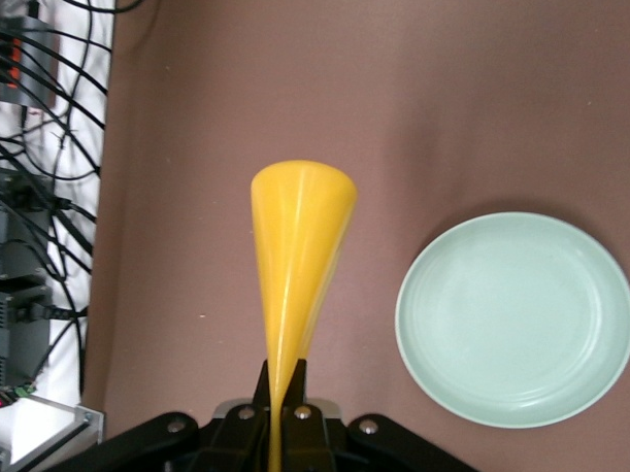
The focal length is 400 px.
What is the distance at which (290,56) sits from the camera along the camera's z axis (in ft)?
1.306

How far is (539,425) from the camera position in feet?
1.175

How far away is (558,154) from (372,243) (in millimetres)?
185

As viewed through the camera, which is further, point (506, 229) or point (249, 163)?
point (249, 163)

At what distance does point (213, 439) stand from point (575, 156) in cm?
37.8

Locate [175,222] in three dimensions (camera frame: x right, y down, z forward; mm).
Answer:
(-157, -16, 449)

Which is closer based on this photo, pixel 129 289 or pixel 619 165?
pixel 619 165

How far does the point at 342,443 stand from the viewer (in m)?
0.109

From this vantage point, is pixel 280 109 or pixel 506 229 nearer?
pixel 506 229

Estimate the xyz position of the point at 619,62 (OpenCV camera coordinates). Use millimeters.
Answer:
(257, -147, 336)

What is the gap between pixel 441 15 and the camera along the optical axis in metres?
0.362

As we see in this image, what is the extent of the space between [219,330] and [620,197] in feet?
1.363

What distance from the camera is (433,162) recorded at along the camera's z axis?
0.379 meters

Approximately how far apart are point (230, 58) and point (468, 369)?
39.5 cm

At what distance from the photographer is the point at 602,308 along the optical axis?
1.137 feet

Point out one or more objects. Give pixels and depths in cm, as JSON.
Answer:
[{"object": "bottle", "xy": [295, 258], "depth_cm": 13.8}, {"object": "mint plate", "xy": [517, 319], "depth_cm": 37.2}]

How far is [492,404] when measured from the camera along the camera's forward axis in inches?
14.95

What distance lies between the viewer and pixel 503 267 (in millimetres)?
368
